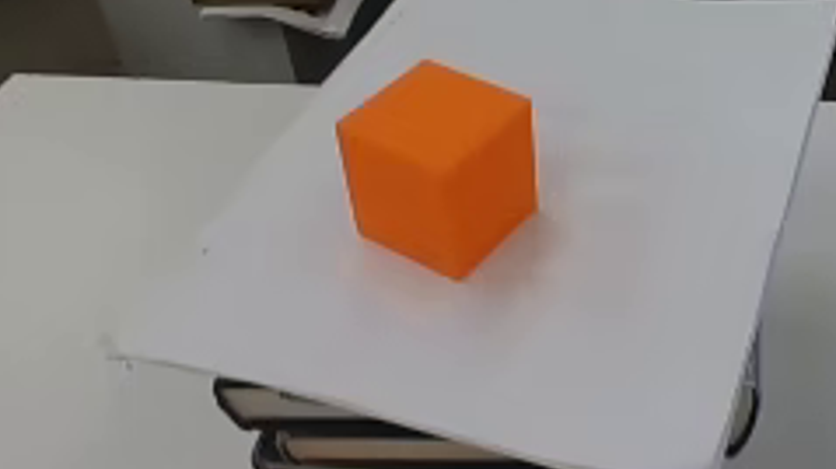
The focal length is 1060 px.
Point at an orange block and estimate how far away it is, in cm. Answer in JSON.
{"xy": [435, 152], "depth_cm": 35.5}
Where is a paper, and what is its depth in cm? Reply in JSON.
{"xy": [585, 355], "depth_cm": 34.8}
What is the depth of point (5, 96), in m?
0.815
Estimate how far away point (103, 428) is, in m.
0.565
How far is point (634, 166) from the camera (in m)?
0.420
